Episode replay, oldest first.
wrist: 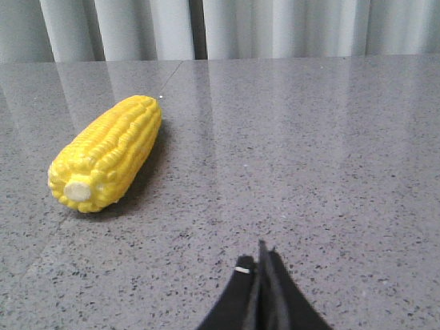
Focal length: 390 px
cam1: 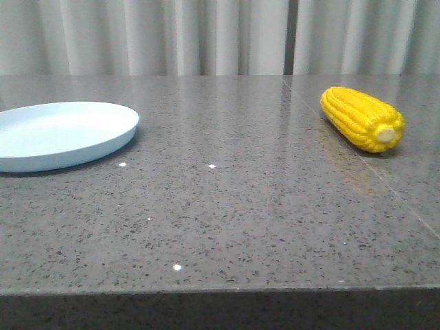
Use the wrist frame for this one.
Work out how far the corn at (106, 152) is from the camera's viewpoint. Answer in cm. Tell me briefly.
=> Estimated at 26.4 cm.
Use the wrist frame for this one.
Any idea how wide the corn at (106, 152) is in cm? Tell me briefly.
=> Best guess: 5.2 cm.
